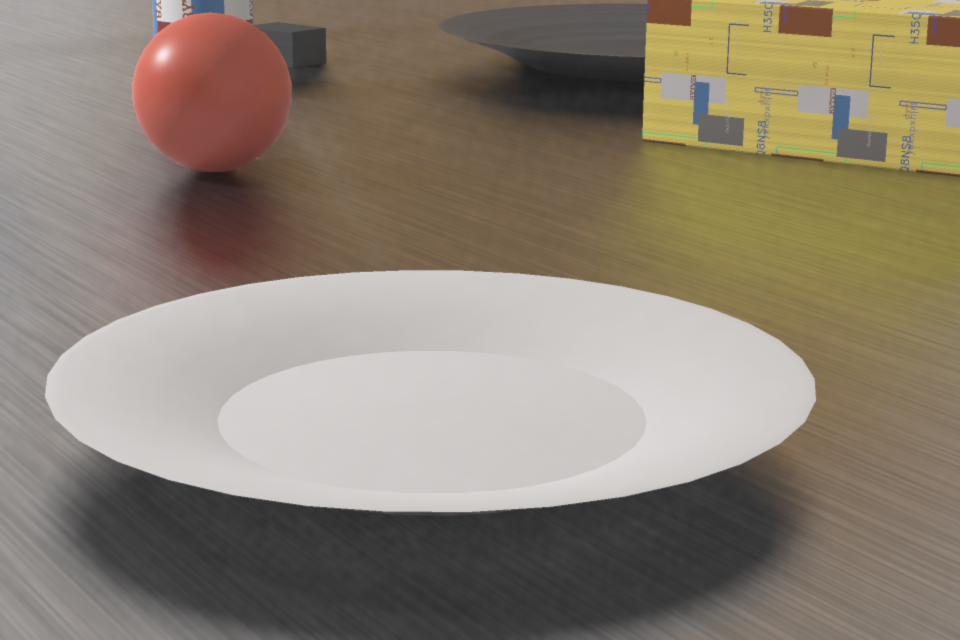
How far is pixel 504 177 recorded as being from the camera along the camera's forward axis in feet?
2.491

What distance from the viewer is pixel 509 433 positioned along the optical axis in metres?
0.443

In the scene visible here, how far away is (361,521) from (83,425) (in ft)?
0.224

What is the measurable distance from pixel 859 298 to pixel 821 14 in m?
0.239

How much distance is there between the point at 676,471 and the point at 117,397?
142 millimetres

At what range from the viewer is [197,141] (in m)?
0.733

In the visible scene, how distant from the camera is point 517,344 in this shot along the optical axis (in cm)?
50.8

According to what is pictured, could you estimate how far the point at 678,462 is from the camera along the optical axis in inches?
15.74

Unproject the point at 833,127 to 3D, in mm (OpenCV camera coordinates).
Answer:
(156, -85, 793)

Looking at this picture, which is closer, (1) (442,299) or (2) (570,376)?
(2) (570,376)

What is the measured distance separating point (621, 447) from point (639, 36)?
0.765m

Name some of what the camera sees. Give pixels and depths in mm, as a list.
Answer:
- ball (212, 92): 724 mm
- block (297, 43): 1051 mm

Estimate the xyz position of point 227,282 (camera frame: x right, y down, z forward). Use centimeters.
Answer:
(-8.4, -1.2, 59.2)

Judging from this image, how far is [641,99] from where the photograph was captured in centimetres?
95.8

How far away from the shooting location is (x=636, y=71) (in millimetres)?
1000

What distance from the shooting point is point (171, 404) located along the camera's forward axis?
1.468ft

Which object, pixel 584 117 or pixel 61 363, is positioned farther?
pixel 584 117

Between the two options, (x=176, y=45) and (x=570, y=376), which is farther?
(x=176, y=45)
